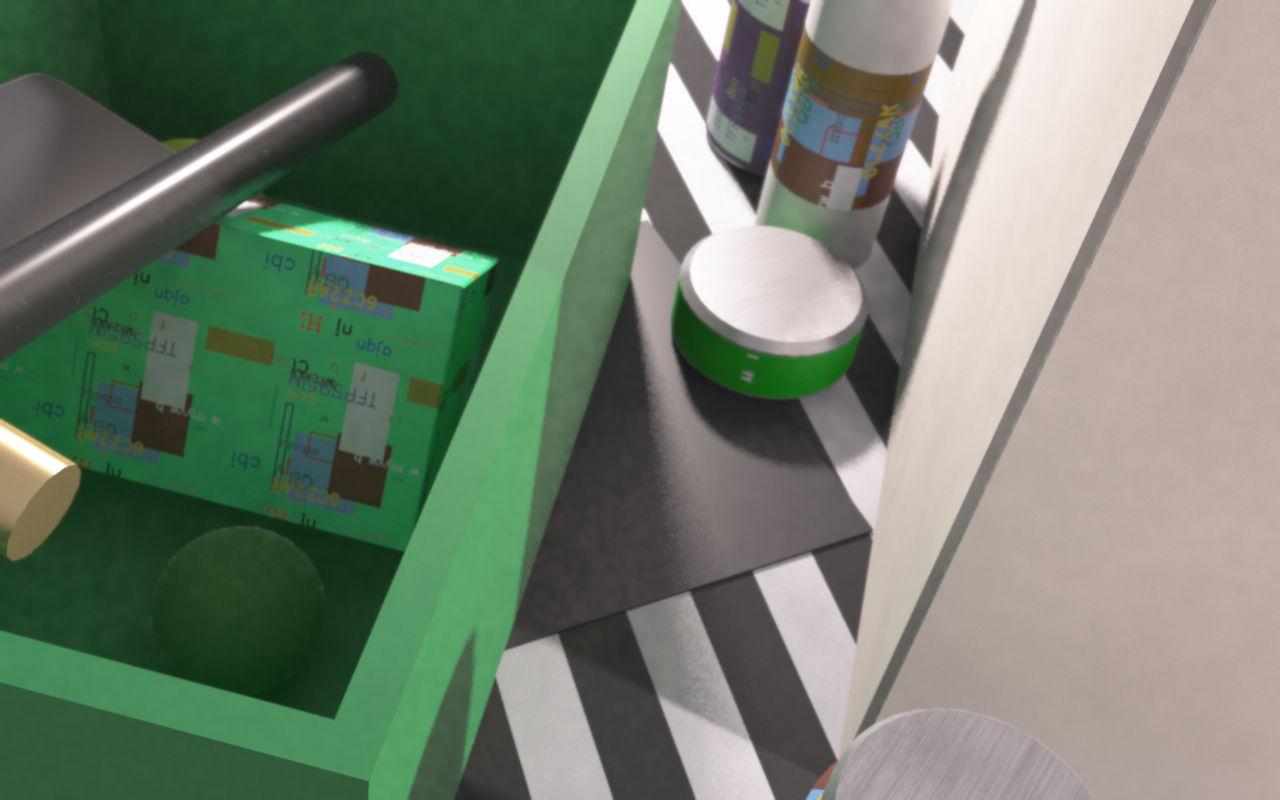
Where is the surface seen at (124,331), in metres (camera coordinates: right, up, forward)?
(-0.179, 0.024, 0.522)

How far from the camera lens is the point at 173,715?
0.321 meters

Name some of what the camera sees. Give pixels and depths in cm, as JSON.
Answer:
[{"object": "can", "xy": [768, 312], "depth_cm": 64.7}]

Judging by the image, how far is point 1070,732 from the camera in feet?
1.573

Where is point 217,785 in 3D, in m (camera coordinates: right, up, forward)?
(-0.094, -0.085, 0.332)

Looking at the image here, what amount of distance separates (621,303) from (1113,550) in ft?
1.040

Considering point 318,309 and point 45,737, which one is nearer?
point 45,737

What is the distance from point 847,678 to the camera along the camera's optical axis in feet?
1.850

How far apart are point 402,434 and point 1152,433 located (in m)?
0.253

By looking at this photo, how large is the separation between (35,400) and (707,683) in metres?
0.262

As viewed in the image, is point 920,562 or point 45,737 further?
point 920,562

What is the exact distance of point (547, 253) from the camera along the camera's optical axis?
445 millimetres

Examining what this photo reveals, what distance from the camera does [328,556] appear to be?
56.3cm

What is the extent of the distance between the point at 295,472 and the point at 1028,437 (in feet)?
0.852

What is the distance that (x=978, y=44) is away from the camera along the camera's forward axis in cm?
73.3

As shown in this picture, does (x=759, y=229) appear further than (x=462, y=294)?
Yes

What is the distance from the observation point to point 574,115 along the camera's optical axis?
63.6 cm

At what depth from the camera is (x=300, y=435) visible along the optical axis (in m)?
0.524
